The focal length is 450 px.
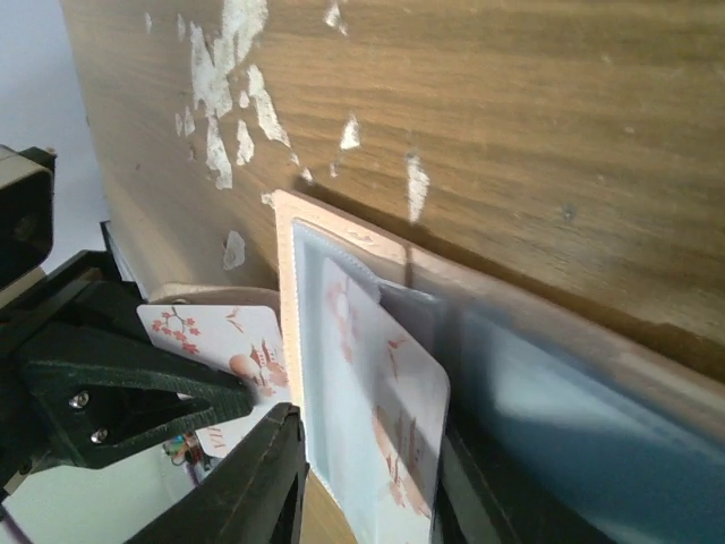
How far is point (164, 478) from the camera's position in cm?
87.1

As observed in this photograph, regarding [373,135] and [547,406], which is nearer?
[547,406]

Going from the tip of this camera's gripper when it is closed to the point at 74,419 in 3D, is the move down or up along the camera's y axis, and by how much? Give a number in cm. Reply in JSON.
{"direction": "down", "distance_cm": 2.3}

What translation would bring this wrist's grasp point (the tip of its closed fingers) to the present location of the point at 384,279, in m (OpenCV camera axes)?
(0.004, -0.032, 0.000)

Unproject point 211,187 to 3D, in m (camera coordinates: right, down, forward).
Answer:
(-0.068, -0.038, 0.196)

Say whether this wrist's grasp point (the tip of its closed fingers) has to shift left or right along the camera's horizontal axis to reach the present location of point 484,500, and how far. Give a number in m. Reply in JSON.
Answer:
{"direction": "right", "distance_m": 0.017}

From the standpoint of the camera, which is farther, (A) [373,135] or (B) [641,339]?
(A) [373,135]

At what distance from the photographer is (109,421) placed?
6.99 inches

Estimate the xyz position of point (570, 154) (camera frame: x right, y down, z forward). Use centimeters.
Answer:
(2.9, -1.7, 6.3)

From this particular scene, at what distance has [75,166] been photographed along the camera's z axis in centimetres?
55.1

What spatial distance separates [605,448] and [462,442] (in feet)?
0.07

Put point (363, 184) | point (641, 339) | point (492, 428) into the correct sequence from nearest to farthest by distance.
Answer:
1. point (641, 339)
2. point (492, 428)
3. point (363, 184)

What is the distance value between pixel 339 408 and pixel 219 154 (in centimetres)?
11.6

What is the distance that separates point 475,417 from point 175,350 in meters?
0.13

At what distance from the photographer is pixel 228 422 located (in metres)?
0.18

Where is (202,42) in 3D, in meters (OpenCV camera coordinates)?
(-0.061, -0.086, 0.164)

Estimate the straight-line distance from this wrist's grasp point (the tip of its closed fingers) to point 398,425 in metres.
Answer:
0.009

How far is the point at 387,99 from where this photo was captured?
9.1cm

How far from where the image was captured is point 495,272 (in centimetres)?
7.9

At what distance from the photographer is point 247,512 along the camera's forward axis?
0.202 feet

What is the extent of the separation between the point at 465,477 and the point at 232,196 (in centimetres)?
14.3

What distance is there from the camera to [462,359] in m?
0.08

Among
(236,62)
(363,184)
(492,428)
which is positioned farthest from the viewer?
(236,62)

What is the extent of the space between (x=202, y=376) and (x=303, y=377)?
0.05 metres

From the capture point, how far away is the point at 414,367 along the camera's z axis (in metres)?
0.08

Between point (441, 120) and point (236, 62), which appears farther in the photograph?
point (236, 62)

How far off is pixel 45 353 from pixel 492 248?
0.514 feet
